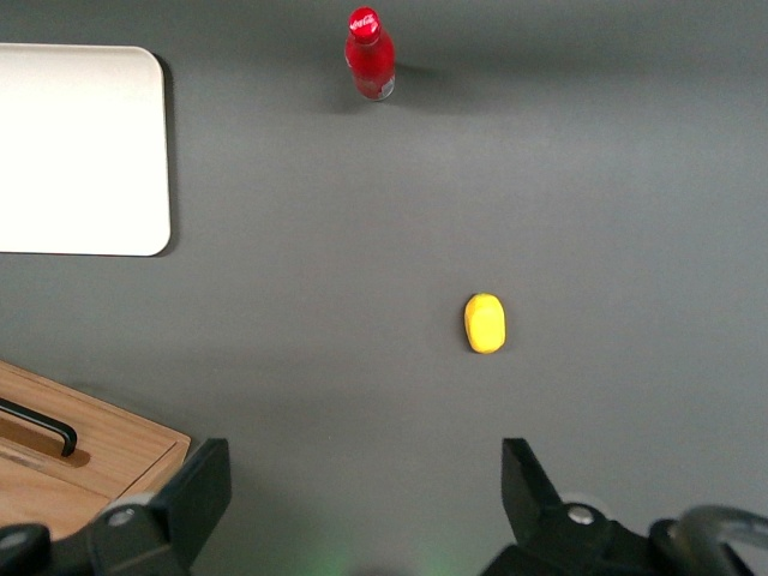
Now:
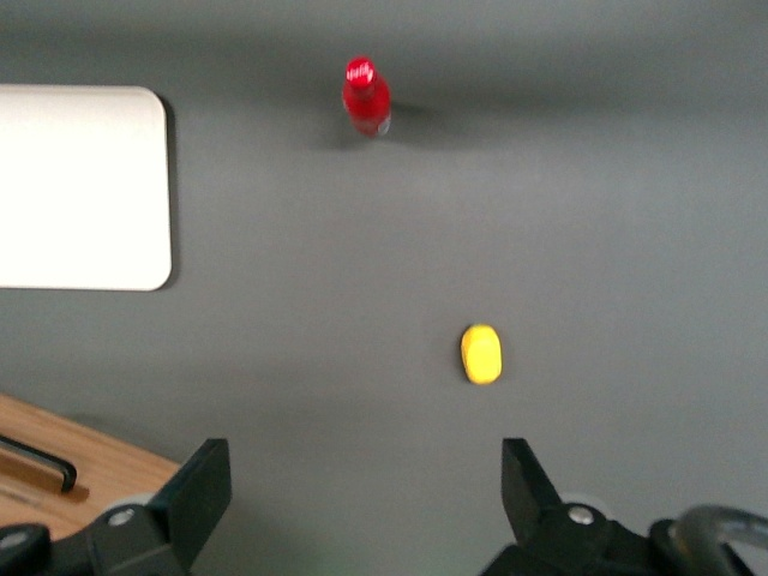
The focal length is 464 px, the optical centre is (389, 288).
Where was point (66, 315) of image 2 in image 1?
[64, 281]
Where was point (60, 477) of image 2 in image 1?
[61, 441]
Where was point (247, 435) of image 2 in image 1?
[248, 403]
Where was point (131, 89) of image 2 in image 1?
[127, 48]
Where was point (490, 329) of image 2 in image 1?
[494, 298]
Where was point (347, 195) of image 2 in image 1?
[350, 159]
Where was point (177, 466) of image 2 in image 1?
[177, 434]
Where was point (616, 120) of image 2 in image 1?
[627, 84]
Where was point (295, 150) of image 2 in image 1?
[297, 113]
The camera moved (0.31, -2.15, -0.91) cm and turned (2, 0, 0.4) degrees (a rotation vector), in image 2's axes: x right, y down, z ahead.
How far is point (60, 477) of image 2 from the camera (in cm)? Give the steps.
Match in image 1: (61, 441)
Lens distortion: small
Corrected for the turn = (61, 441) rotated by (-2, 0, -0.4) degrees = (58, 462)
Shift in y = 462 − 477 = -15 px
Pixels from centre = 462 − 288 = 174 px
Depth = (focal length × move down − pixels from centre × move ahead) ÷ shift = (464 × (-2.15) − 174 × (-0.91)) ÷ (-15) = (-997.6 − (-158.34)) ÷ (-15) = -839.26 ÷ (-15) = 56.0 cm
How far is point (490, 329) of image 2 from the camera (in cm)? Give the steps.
Match in image 1: (494, 298)
Lens distortion: small
Corrected for the turn = (494, 298) rotated by (-2, 0, -0.4) degrees = (494, 313)
Shift in y = 313 − 329 = -16 px
Pixels from centre = 313 − 288 = 25 px
Depth = (focal length × move down − pixels from centre × move ahead) ÷ shift = (464 × (-2.15) − 25 × (-0.91)) ÷ (-16) = (-997.6 − (-22.75)) ÷ (-16) = -974.85 ÷ (-16) = 60.9 cm
